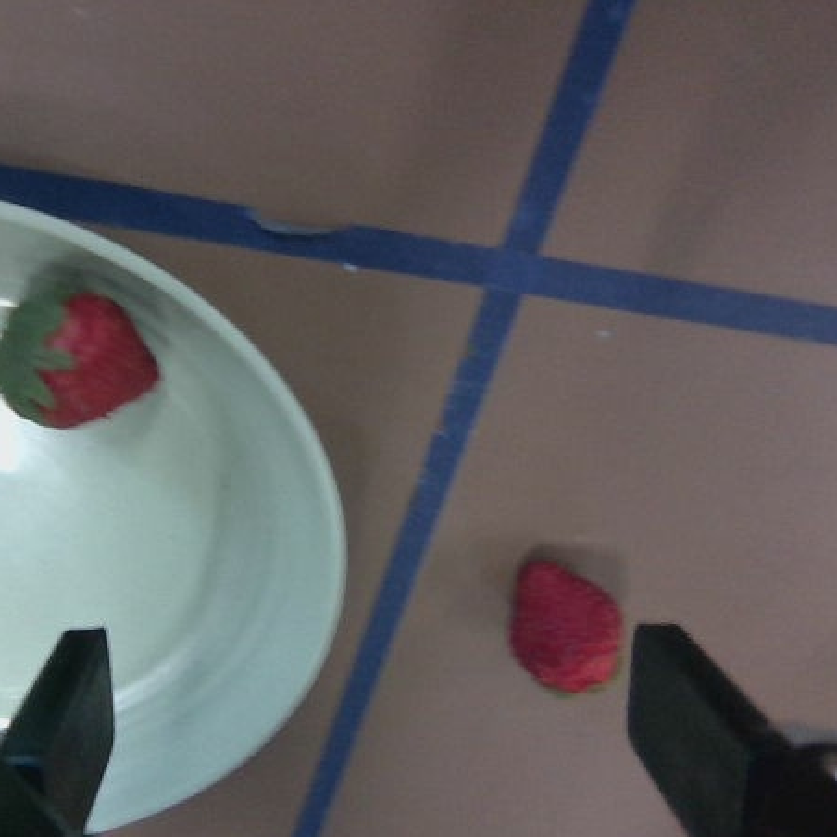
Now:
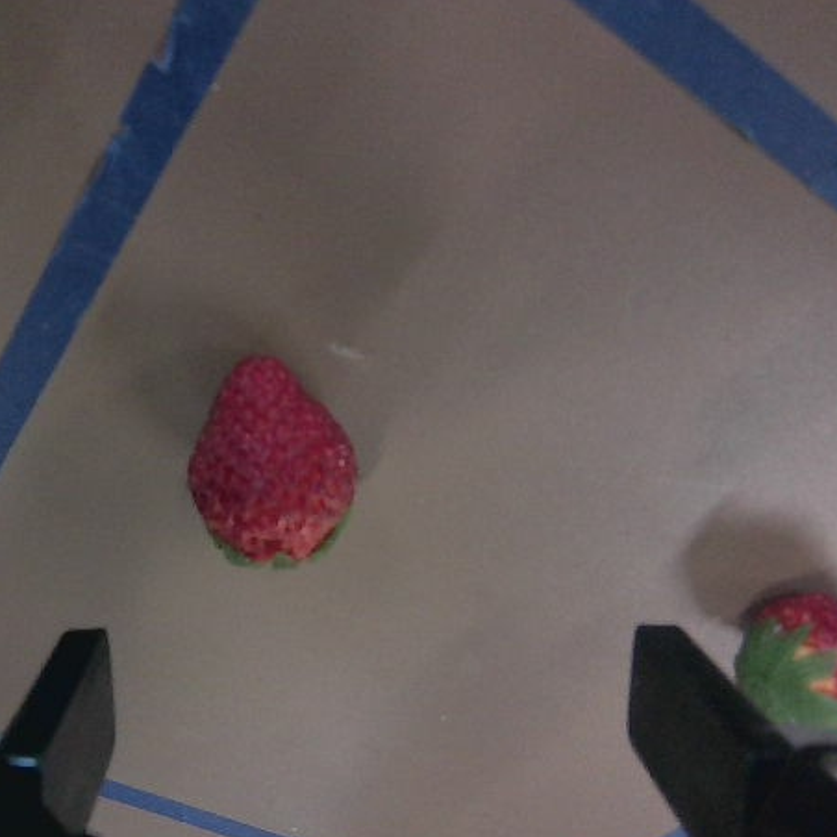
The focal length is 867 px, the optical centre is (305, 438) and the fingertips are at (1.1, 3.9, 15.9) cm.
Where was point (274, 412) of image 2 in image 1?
[561, 597]
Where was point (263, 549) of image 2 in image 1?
[581, 685]
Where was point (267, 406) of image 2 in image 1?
[556, 595]
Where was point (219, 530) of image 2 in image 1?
[547, 681]
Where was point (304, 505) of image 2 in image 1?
[599, 650]
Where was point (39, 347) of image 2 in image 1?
[394, 600]
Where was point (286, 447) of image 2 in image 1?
[577, 618]
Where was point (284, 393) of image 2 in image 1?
[562, 583]
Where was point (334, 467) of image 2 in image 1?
[610, 620]
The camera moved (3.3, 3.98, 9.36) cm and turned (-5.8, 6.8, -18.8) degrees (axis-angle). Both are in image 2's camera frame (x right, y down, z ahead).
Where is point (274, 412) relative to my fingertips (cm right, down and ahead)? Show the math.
Same point in image 1: (561, 597)
Lens distortion: small
Corrected for the turn = (561, 597) rotated by (5.8, -6.8, 18.8) degrees = (403, 561)
Parallax in y = 561 − 412 = 149 px
Pixels from centre = 561 − 438 = 123 px
Depth = (focal length × move down − pixels from centre × move ahead) / parallax = (867 × 3.98 − 123 × 9.36) / 149 = (3450.66 − 1151.28) / 149 = 2299.38 / 149 = 15.4 cm
Right of the camera = (x − centre x) × depth / focal length = (274 − 305) × 15.4 / 867 = -0.6 cm
Down from the camera = (y − centre y) × depth / focal length = (412 − 438) × 15.4 / 867 = -0.5 cm
From the fingertips = (right, down, depth) − fingertips = (-0.6, -0.5, 15.4) − (1.1, 3.9, 15.9) = (-1.7, -4.4, -0.5) cm
Between the fingers? no
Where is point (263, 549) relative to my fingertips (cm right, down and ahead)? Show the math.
Same point in image 1: (581, 685)
Lens distortion: small
Corrected for the turn = (581, 685) rotated by (5.8, -6.8, 18.8) degrees = (393, 644)
Parallax in x = 393 − 263 = 130 px
Pixels from centre = 393 − 305 = 88 px
Depth = (focal length × move right − pixels from centre × move ahead) / parallax = (867 × 3.3 − 88 × 9.36) / 130 = (2861.1 − 823.68) / 130 = 2037.42 / 130 = 15.7 cm
Right of the camera = (x − centre x) × depth / focal length = (263 − 305) × 15.7 / 867 = -0.8 cm
Down from the camera = (y − centre y) × depth / focal length = (549 − 438) × 15.7 / 867 = 2.0 cm
From the fingertips = (right, down, depth) − fingertips = (-0.8, 2.0, 15.7) − (1.1, 3.9, 15.9) = (-1.9, -1.9, -0.2) cm
Between the fingers? no
